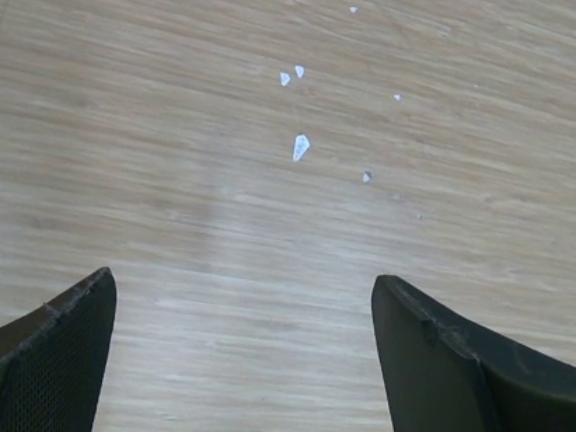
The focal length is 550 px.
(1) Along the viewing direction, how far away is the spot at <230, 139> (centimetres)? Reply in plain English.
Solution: The spot at <230, 139> appears at a camera distance of 31.9 centimetres.
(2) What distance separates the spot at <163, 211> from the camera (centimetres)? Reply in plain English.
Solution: In this image, the depth of the spot at <163, 211> is roughly 31.1 centimetres.
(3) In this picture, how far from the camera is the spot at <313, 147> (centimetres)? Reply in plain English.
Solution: The spot at <313, 147> has a depth from the camera of 33.4 centimetres.
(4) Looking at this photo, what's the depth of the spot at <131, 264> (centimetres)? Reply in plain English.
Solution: In camera coordinates, the spot at <131, 264> has a depth of 30.8 centimetres.
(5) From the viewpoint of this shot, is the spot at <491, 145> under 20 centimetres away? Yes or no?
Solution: no
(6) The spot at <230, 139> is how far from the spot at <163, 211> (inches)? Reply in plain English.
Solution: Straight-line distance, the spot at <163, 211> to the spot at <230, 139>: 2.2 inches.
